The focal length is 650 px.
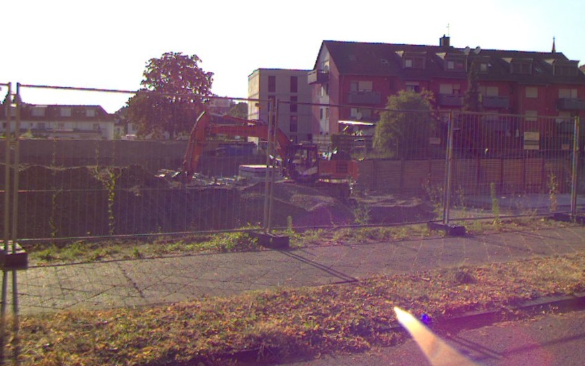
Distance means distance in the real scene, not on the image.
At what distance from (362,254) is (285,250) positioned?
3.20 feet

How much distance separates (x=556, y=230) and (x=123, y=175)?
14.0 meters

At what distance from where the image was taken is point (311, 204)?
23994mm

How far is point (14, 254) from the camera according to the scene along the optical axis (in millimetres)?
7441

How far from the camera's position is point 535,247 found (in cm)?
898

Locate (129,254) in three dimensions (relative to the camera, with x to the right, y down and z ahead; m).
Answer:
(-1.99, 0.82, 8.00)

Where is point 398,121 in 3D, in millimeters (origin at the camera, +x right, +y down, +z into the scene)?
(9399, -5328, 58249)

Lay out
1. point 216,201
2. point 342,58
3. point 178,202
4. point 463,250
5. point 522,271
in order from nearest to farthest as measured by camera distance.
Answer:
point 522,271 < point 463,250 < point 178,202 < point 216,201 < point 342,58

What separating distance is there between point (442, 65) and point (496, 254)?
72.5m

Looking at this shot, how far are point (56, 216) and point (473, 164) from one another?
4898 centimetres

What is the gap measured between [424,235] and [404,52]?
68959mm

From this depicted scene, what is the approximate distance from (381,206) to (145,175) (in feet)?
61.6

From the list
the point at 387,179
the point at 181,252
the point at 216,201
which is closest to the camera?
the point at 181,252

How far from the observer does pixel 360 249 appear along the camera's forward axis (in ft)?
28.4

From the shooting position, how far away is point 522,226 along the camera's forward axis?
1127 cm

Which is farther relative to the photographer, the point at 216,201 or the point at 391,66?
the point at 391,66

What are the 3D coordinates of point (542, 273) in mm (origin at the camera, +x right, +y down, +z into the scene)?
(2769, 952, 7350)

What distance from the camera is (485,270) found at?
7527mm

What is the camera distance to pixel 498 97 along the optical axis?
78968mm

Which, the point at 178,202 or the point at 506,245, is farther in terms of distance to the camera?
the point at 178,202

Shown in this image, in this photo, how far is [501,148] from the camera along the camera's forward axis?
6418 cm

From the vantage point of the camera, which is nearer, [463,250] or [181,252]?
[181,252]

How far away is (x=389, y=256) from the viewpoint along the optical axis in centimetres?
819
